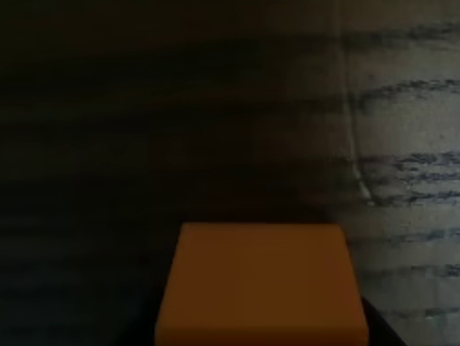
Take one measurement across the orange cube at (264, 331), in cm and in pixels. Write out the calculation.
Physical size ≈ 2.6 cm
Edge pixels: (157, 331), (366, 331)
Size in the image = 366 - 157 = 209 px
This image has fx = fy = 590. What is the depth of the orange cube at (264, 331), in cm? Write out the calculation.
Distance from the camera = focal length * physical size / size in the image = 590 * 2.6 / 209 = 7.3 cm
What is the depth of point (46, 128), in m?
0.090
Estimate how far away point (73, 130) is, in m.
0.090
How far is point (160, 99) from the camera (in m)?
0.089
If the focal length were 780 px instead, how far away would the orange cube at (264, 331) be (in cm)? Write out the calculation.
Distance from the camera = focal length * physical size / size in the image = 780 * 2.6 / 209 = 9.7 cm
